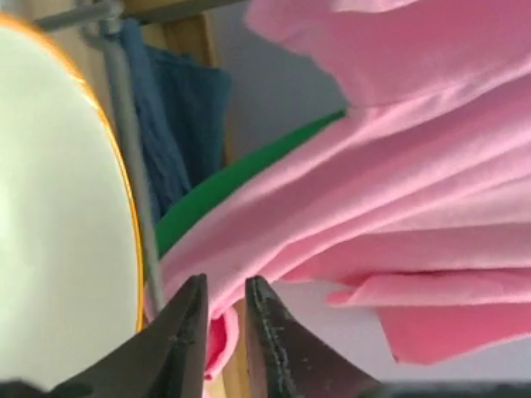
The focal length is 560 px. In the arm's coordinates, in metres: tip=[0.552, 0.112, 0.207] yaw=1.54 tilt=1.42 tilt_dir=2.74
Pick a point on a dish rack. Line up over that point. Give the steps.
Dish rack: at (98, 16)
Going straight down, the gripper lands at: (50, 295)
Gap right in the image ~ -0.013 m (measured in the arm's xy plane; from this camera angle, the point appears right of the landing spot)
Gap up in the image ~ 0.086 m
Image right, in the arm's axes = (cos(yaw), sin(yaw)) = (cos(1.54), sin(1.54)) = (0.031, 1.000)
Image up, in the arm's axes = (-sin(yaw), cos(yaw)) = (-1.000, 0.031)
Move = gap right * image right + gap up * image up = -0.013 * (0.031, 1.000) + 0.086 * (-1.000, 0.031) = (-0.086, -0.010) m
Target = tip + move = (0.552, 0.112) + (-0.086, -0.010) = (0.466, 0.102) m
Length of the move = sqrt((-0.086)**2 + (-0.010)**2) = 0.087 m
Lined up already (within 0.02 m)? 0.087 >= 0.02, so no
